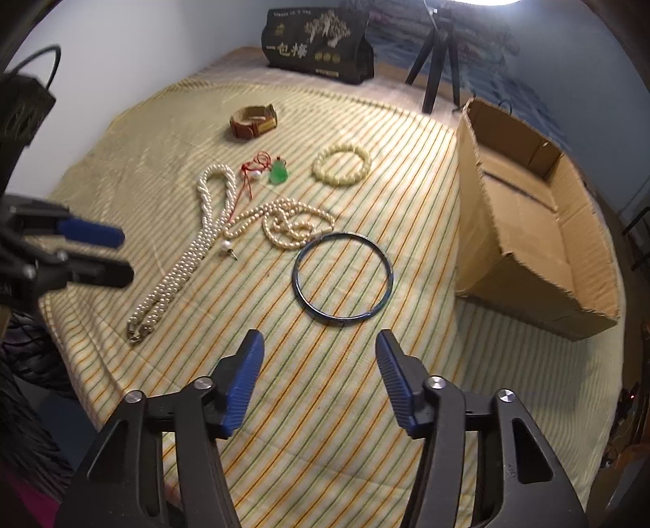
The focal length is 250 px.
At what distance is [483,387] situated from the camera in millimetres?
135

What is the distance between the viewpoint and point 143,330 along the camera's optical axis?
15.4cm

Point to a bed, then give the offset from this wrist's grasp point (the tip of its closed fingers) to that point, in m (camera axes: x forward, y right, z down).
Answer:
(366,406), offset (0.006, 0.027, 0.047)

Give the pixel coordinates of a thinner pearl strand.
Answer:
[284, 223]

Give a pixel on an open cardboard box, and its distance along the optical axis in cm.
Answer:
(528,228), 19.2 cm

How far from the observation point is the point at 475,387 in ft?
0.45

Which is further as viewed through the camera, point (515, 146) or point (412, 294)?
point (515, 146)

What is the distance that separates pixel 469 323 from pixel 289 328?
13.0cm

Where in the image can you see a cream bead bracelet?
[340, 165]

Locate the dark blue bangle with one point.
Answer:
(342,277)

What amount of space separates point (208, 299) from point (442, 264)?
0.586ft

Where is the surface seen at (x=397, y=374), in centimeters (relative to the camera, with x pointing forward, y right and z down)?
(8.2, 2.8, 3.8)

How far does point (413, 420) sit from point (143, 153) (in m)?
0.40

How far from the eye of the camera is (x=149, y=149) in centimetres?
26.1

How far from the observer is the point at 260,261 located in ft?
0.60

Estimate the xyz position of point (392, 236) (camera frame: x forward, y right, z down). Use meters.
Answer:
(0.191, 0.057, -0.027)

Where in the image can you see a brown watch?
[253, 121]

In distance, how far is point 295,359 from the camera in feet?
0.49

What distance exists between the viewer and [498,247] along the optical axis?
111 millimetres

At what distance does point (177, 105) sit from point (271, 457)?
0.51 metres

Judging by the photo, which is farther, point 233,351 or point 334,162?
point 334,162

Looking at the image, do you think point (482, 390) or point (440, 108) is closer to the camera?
point (482, 390)

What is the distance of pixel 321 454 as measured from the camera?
0.12 metres
